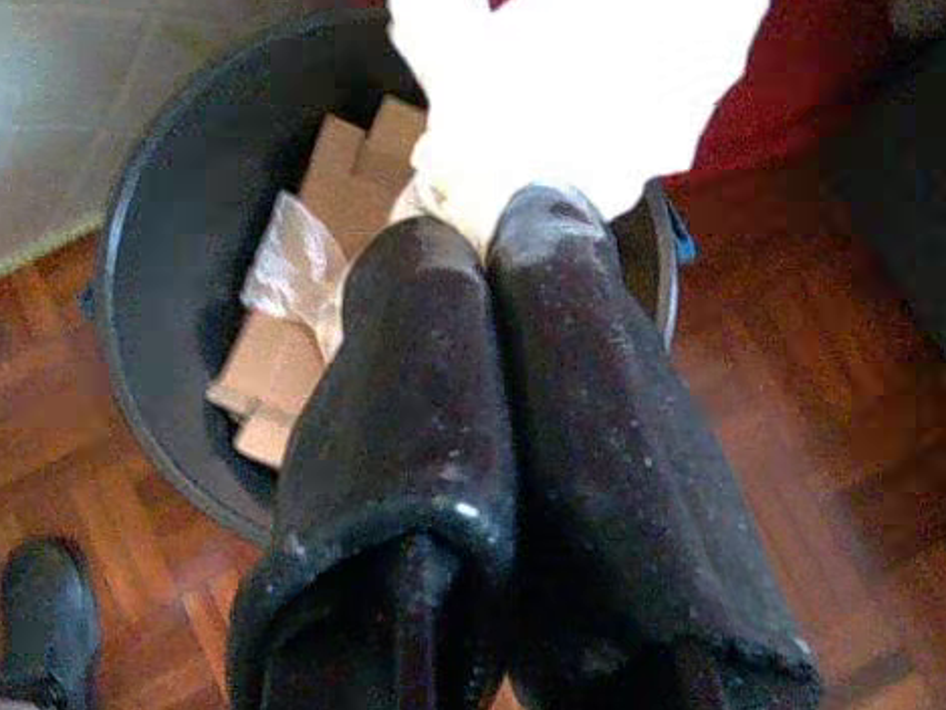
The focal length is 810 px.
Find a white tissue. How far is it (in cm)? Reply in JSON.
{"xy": [581, 87], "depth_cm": 10.8}
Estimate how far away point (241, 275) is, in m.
0.518
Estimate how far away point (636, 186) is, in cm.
11.6
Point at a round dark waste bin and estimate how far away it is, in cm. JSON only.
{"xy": [228, 144], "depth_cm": 44.6}
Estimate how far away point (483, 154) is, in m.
0.100
